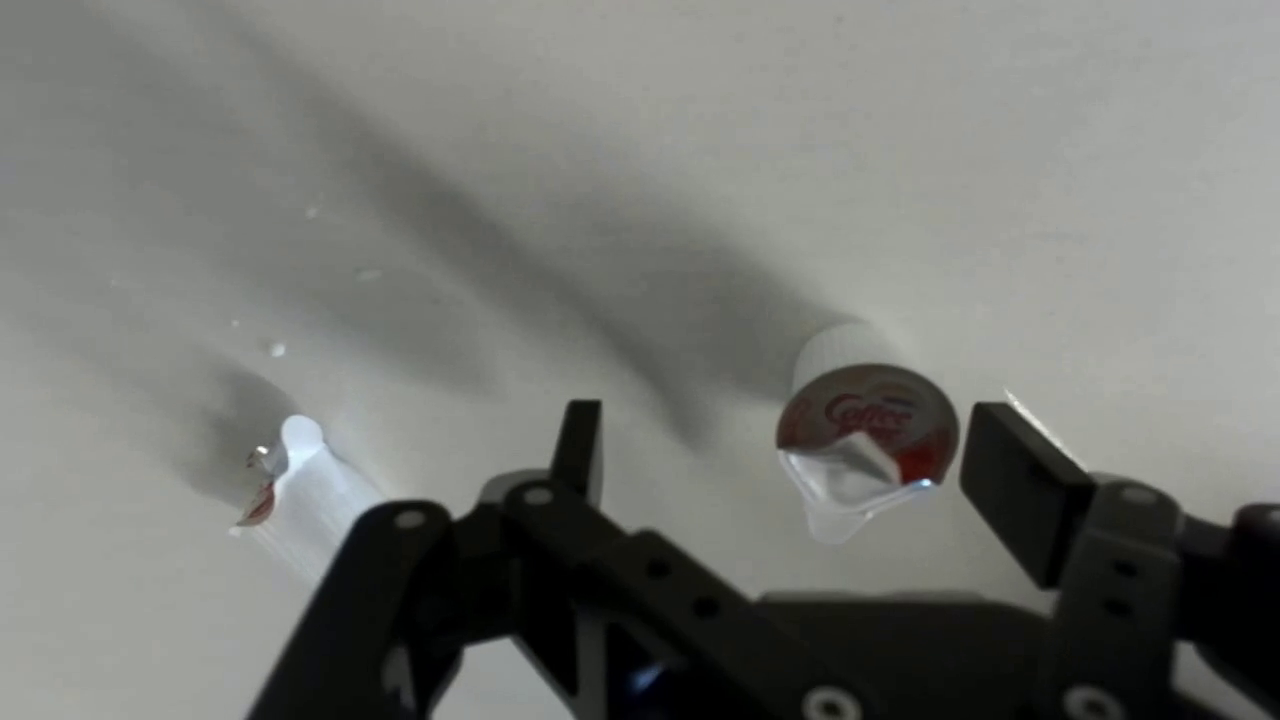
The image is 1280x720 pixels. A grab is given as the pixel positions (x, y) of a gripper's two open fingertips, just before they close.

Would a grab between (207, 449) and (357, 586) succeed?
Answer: Yes

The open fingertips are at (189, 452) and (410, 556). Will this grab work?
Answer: Yes

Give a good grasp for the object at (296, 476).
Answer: [[225, 414], [398, 524]]

